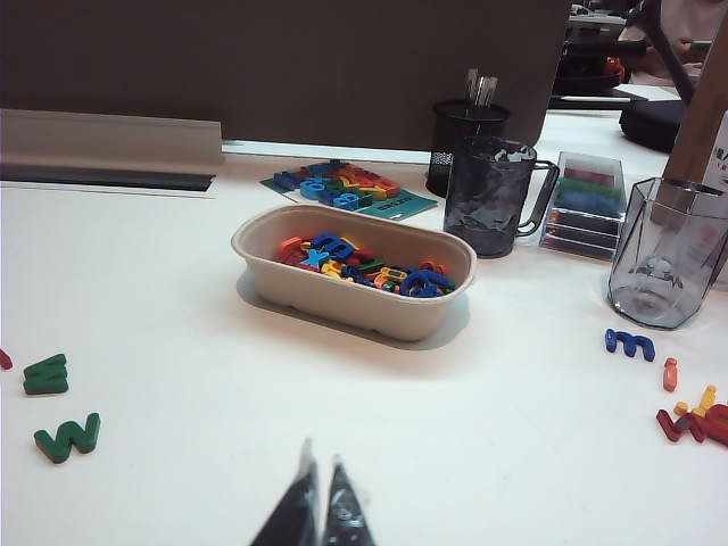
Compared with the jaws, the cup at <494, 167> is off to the right.
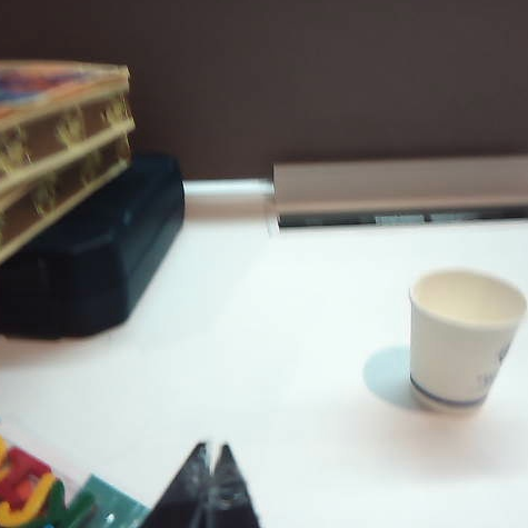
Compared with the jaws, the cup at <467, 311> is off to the right.
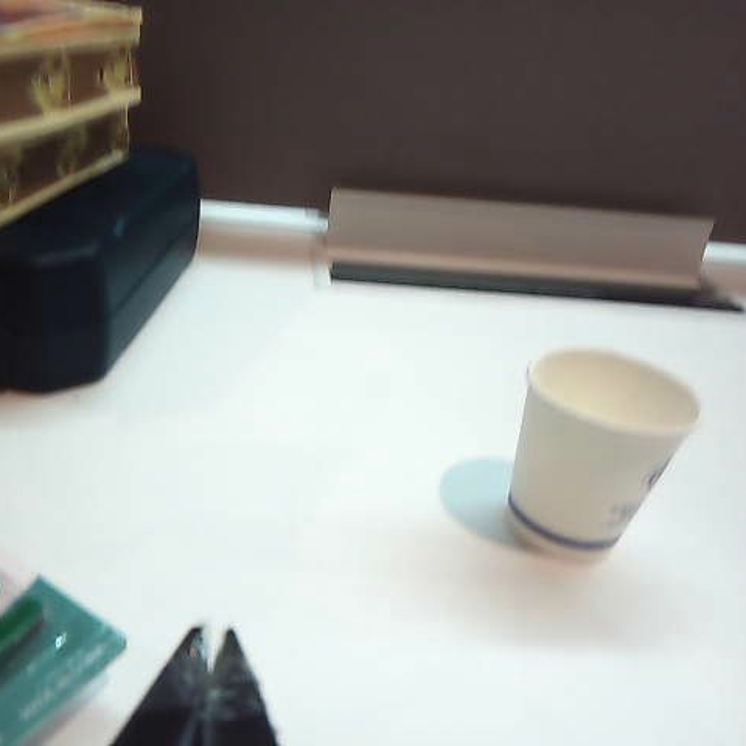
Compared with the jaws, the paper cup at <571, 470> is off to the right.
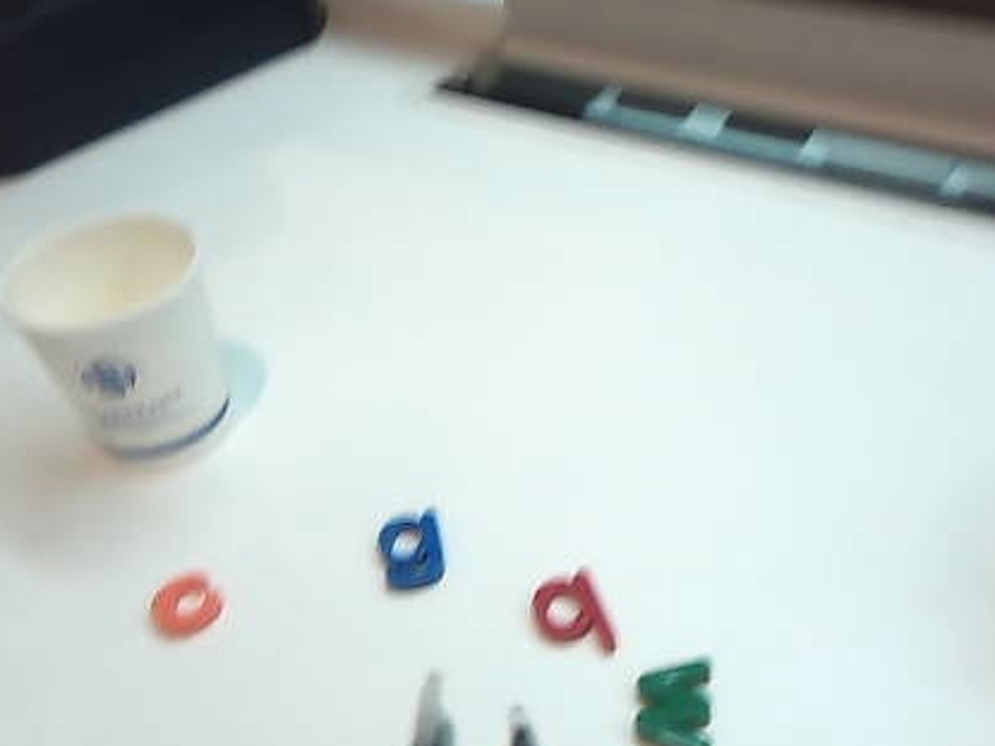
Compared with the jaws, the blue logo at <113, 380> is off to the left.
